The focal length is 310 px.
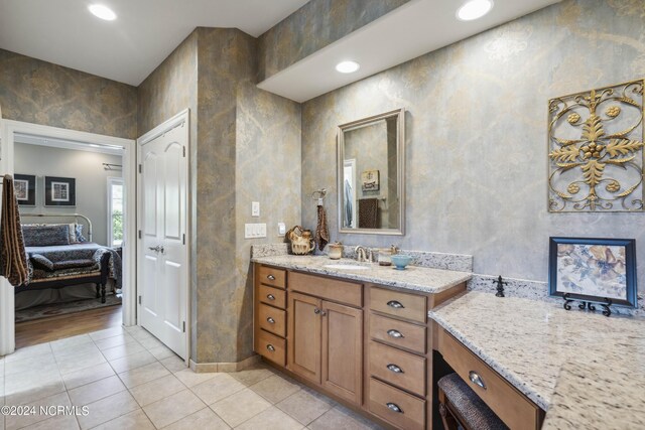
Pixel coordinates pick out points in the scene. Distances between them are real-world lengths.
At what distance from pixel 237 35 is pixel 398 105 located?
1407 mm

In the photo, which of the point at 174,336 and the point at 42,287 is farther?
the point at 42,287

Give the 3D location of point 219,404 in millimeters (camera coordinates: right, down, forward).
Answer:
(-676, 1240, 2023)

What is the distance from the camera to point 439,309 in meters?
1.50

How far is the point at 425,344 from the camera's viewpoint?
1.54 m

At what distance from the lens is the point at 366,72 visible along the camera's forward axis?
239 cm

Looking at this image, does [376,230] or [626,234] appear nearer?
[626,234]

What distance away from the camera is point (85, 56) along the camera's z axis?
113 inches

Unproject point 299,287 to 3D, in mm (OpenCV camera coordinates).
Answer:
(-160, 512, 2180)

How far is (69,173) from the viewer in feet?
19.7

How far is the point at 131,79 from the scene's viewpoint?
131 inches

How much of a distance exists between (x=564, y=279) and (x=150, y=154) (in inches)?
140

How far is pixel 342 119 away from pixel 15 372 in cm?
332

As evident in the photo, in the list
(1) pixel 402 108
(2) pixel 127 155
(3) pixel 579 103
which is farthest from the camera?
(2) pixel 127 155

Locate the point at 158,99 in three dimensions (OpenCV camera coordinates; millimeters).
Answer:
(-1613, -1142, 3045)

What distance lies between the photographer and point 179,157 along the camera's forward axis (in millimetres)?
2662

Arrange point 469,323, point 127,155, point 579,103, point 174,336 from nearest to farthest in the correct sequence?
point 469,323, point 579,103, point 174,336, point 127,155

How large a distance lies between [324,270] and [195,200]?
3.96 feet

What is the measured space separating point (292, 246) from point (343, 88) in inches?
56.9

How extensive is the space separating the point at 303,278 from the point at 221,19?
79.8 inches

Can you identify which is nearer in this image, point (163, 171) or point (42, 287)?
point (163, 171)

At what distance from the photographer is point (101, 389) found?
7.22ft

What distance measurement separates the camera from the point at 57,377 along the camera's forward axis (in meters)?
2.37
